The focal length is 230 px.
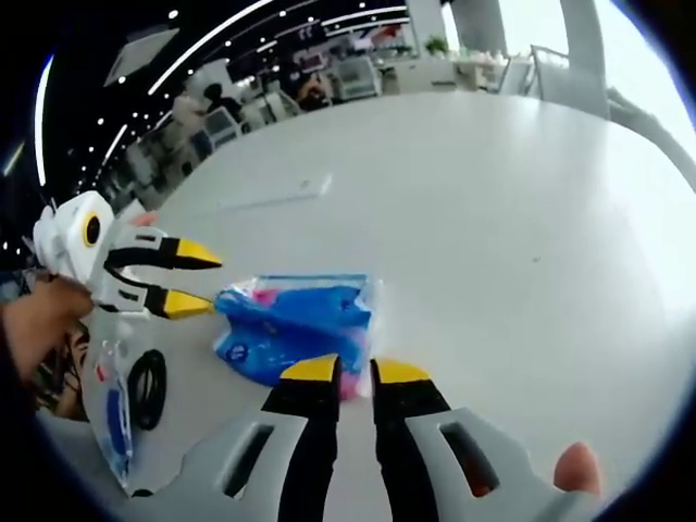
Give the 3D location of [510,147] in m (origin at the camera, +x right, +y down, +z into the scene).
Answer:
(0.268, -0.186, 0.292)

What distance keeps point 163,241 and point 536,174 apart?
0.46 m

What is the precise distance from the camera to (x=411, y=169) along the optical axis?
0.30 metres

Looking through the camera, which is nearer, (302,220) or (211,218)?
(302,220)

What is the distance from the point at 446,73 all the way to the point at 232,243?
10.358 ft

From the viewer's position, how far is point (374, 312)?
0.18 m

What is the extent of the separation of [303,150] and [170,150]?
4421mm

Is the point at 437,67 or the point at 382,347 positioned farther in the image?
the point at 437,67

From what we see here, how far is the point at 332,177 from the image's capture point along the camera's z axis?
1.118ft

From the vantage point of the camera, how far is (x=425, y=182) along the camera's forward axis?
0.28 metres

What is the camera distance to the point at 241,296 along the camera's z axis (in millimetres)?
173

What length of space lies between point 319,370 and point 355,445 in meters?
0.08

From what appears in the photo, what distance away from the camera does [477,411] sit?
0.11 metres

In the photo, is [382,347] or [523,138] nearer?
[382,347]

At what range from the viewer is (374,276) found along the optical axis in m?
0.20

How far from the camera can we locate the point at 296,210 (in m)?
0.31

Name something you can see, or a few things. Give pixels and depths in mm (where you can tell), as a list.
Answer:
- white strip (288, 194): 345 mm
- clear bag (117, 419)
- black ring (147, 387)

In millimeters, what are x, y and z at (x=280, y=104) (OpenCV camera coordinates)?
(-1096, -2297, 2822)
